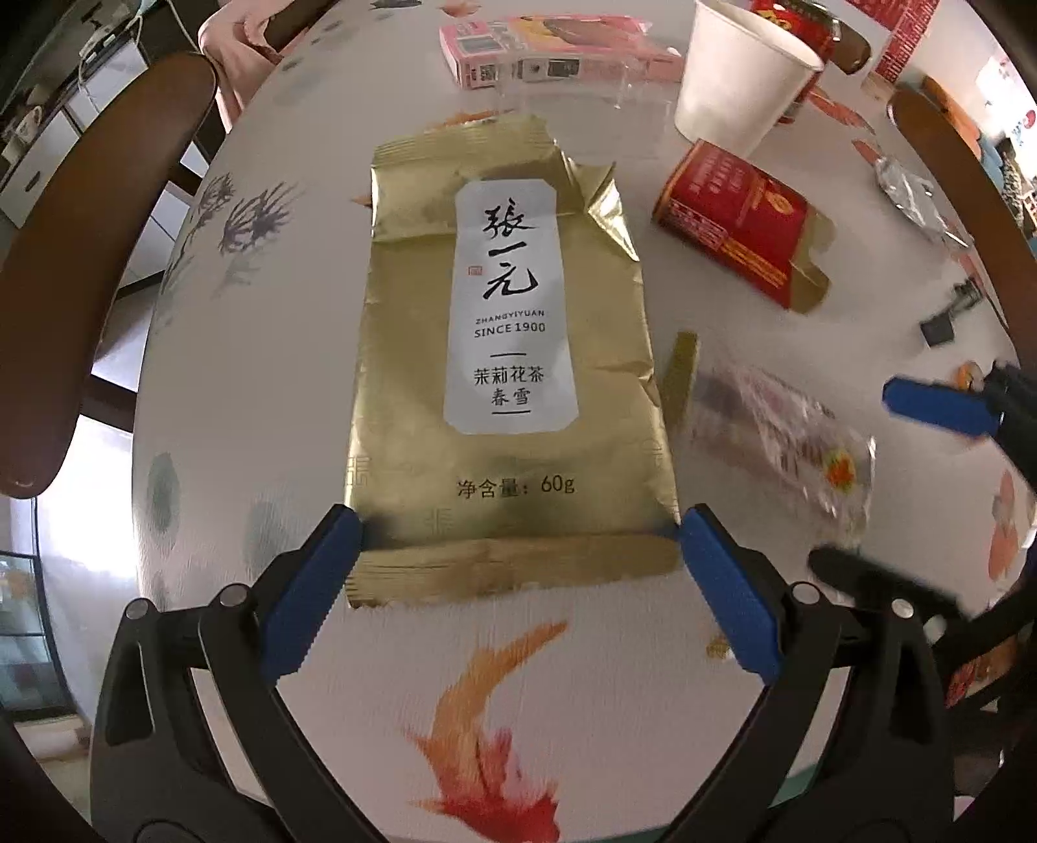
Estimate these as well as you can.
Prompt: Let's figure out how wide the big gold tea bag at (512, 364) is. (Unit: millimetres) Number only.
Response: 97

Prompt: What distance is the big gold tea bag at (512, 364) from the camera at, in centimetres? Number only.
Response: 12.3

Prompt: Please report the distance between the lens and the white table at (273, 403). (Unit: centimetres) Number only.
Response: 13.8

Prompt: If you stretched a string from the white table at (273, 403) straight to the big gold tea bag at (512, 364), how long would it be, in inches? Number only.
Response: 3.9

